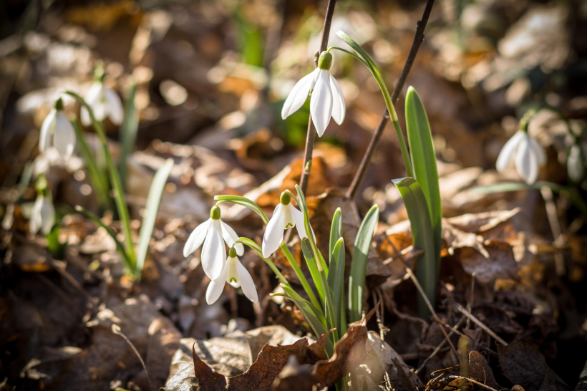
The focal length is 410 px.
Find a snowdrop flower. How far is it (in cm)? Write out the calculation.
Location: (319, 96)
Edges: (318, 134), (323, 51)
Span in pixels = √((323 − 318)² + (134 − 51)²) = 83 px
Actual span ≈ 2.7 cm
Distance from the camera = focal length × actual span ÷ span in pixels = 410 × 2.7 ÷ 83 = 13.3 cm
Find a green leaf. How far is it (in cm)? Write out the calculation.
Location: (424, 163)
Edges: (410, 86), (437, 273)
Span in pixels = √((437 − 410)² + (273 − 86)²) = 189 px
Actual span ≈ 7.5 cm
Distance from the camera = focal length × actual span ÷ span in pixels = 410 × 7.5 ÷ 189 = 16.3 cm
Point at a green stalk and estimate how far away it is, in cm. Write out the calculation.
Location: (114, 180)
Edges: (76, 93), (133, 269)
Span in pixels = √((133 − 76)² + (269 − 93)²) = 185 px
Actual span ≈ 9.1 cm
Distance from the camera = focal length × actual span ÷ span in pixels = 410 × 9.1 ÷ 185 = 20.2 cm
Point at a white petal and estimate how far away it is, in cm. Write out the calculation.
Location: (321, 102)
Edges: (319, 135), (323, 69)
Span in pixels = √((323 − 319)² + (135 − 69)²) = 66 px
Actual span ≈ 2.1 cm
Distance from the camera = focal length × actual span ÷ span in pixels = 410 × 2.1 ÷ 66 = 13.0 cm
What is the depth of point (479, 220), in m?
0.199
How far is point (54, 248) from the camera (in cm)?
21.4
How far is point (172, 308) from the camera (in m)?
0.204
